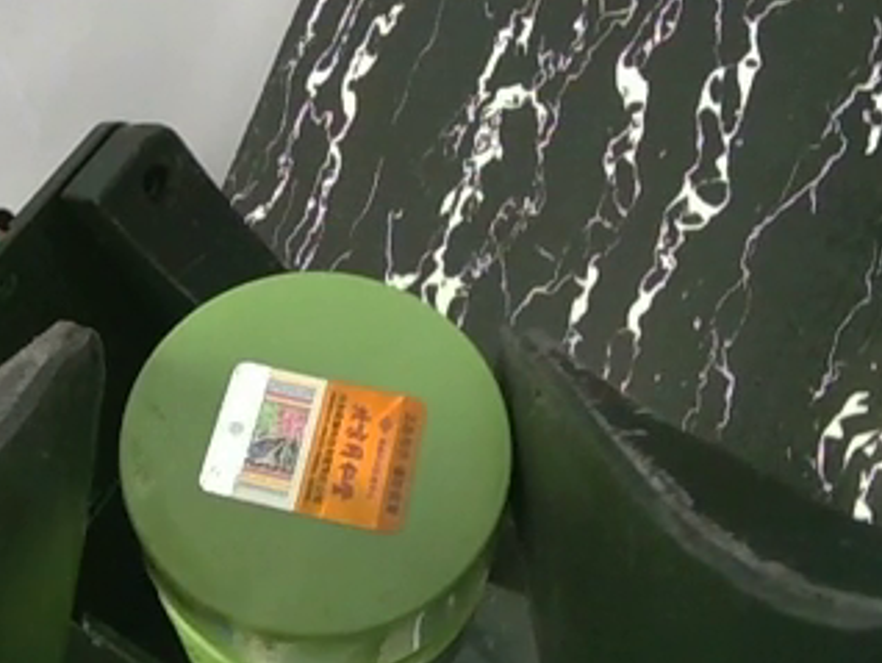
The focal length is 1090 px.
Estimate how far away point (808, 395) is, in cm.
42.8
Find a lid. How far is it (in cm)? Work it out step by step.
Position in the image: (284, 570)
Opposite edges: (120, 454), (508, 454)
Span in the image = 508 - 120 = 388 px
True span ≈ 4.9 cm
Depth = focal length × true span / span in the image = 1090 × 4.9 / 388 = 13.8 cm
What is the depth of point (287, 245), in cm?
72.5
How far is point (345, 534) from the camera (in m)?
0.13
